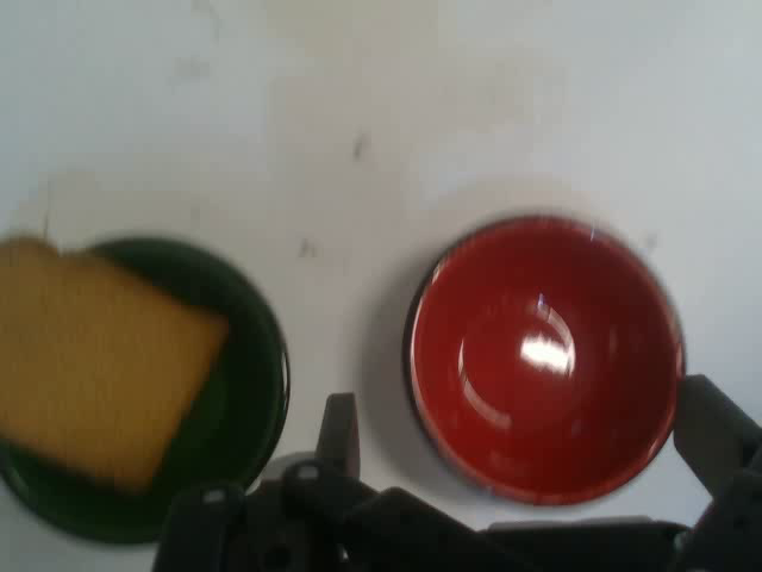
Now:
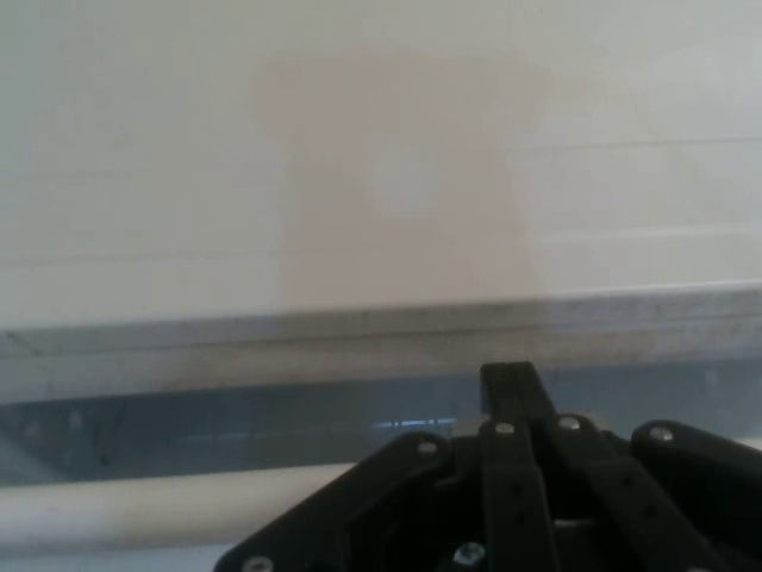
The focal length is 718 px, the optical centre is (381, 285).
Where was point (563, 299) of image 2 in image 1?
out of view
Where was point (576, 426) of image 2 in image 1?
on the gripper
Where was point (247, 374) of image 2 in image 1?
out of view
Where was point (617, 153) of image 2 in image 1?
out of view
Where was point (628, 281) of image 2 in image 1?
out of view
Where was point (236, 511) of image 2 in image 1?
out of view
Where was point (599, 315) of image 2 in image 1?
out of view
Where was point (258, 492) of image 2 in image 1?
out of view
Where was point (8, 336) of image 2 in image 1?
out of view
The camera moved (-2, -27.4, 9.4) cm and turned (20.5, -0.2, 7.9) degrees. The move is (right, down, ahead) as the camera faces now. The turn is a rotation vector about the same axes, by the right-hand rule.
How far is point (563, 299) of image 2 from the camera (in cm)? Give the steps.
Match in image 1: out of view, so can't triangulate
Depth: about 20.5 cm
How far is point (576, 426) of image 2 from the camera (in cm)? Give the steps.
Match in image 1: it moves with the camera, so can't triangulate
Depth: about 13.8 cm
